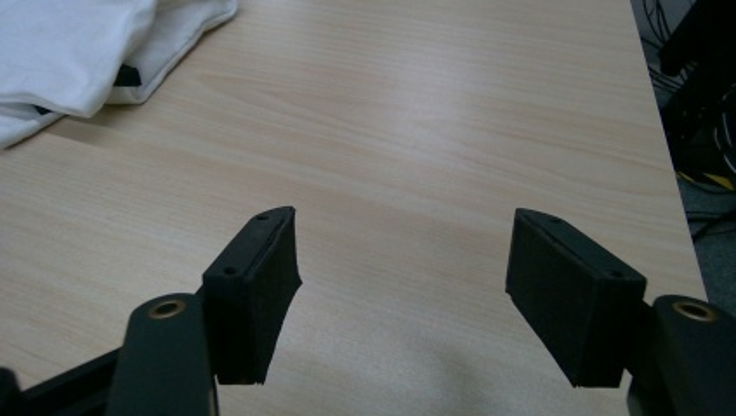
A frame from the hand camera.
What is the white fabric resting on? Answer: A light wooden table
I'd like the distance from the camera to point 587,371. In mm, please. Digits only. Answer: 72
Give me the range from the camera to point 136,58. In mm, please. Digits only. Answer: 224
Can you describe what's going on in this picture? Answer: Two dark gripper jaws reach over a light wood-grain tabletop that is mostly bare. Some white fabric lies in the top left corner, and dark cables can be seen beyond the table's right edge. Nothing is being held between the jaws.
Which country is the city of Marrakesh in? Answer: Morocco
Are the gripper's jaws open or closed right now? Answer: The gripper's jaws are open, with a wide gap between them.
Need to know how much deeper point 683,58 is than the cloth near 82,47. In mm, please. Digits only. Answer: 870
